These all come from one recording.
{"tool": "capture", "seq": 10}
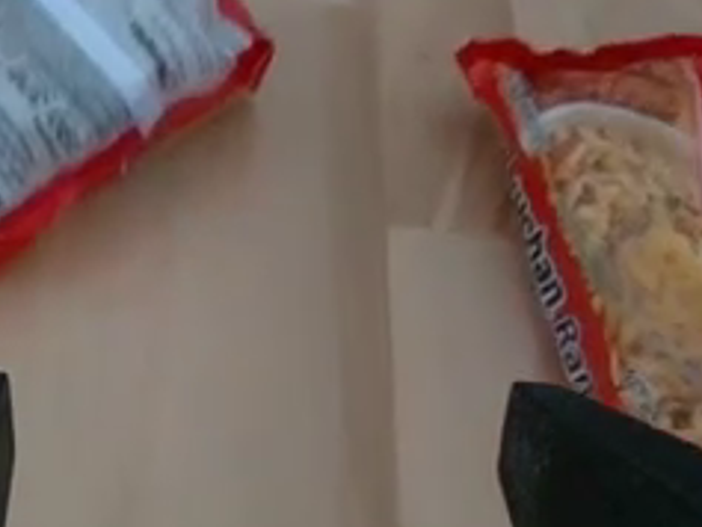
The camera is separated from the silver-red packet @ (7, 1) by 23.9 cm.
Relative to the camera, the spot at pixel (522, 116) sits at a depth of 26.6 cm.
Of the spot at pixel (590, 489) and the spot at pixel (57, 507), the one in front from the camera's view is the spot at pixel (590, 489).
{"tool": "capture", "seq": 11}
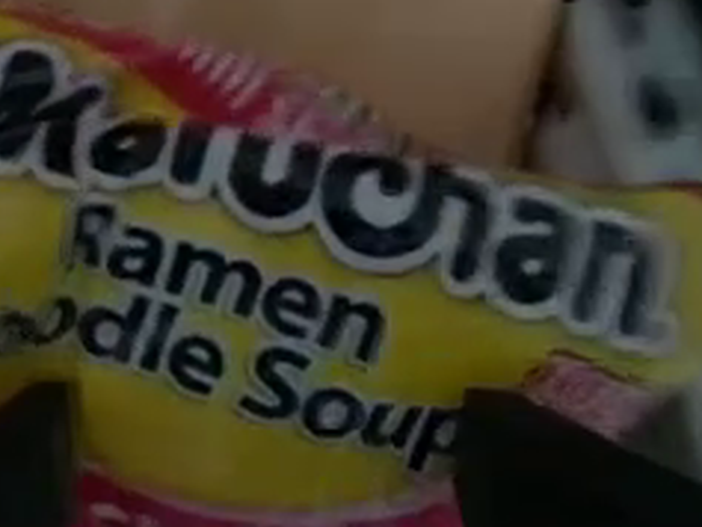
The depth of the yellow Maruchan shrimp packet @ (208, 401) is 10.3 cm.
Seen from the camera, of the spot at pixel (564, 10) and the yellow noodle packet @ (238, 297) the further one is the spot at pixel (564, 10).
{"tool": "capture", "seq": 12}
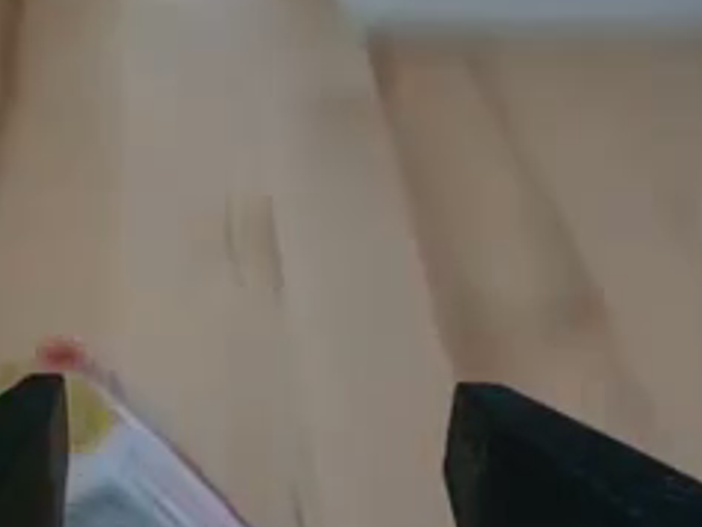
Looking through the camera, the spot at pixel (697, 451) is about 26.0 cm away.
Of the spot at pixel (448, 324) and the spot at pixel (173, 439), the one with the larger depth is the spot at pixel (448, 324).
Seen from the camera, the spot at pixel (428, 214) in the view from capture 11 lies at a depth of 9.9 cm.
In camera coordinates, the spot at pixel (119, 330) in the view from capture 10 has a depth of 24.1 cm.
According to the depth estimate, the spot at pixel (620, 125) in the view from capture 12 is 36.0 cm from the camera.
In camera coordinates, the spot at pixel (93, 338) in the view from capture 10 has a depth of 23.8 cm.
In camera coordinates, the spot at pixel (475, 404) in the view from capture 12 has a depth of 10.3 cm.
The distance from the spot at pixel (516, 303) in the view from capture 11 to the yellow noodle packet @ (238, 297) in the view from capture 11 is 2.9 cm.
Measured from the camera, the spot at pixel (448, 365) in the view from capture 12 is 26.8 cm away.
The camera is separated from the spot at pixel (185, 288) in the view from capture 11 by 9.8 cm.
